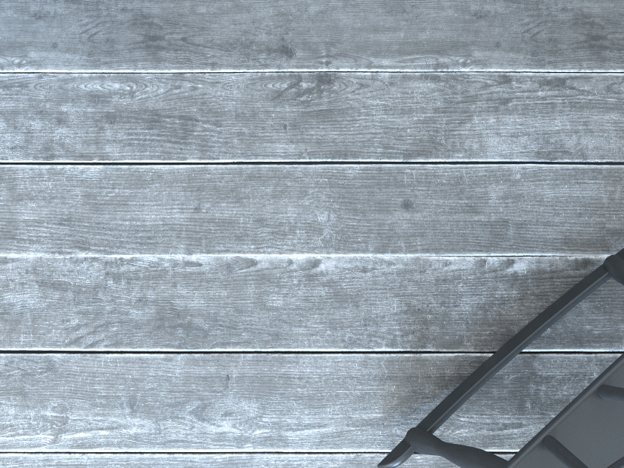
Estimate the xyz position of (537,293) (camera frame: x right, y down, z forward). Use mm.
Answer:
(410, 106, 1236)

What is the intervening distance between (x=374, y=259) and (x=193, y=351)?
0.37 m

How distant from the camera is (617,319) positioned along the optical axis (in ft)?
4.06

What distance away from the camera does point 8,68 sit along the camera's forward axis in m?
1.22

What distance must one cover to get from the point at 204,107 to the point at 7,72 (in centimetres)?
38

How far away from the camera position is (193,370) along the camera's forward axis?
4.03 ft

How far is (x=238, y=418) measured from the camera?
1.23 metres

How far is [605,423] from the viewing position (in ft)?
2.85

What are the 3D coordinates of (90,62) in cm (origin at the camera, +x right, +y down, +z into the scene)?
(-42, -32, 122)

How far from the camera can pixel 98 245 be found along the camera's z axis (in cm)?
123

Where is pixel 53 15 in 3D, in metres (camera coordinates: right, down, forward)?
(-0.50, -0.42, 1.22)

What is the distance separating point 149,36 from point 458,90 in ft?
1.95

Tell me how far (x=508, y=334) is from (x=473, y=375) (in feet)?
0.33

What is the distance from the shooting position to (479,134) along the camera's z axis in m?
1.23

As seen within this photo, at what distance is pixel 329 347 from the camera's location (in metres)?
1.23

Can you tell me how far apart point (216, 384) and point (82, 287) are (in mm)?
300

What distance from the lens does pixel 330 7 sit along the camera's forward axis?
123cm

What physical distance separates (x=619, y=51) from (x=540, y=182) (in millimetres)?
297
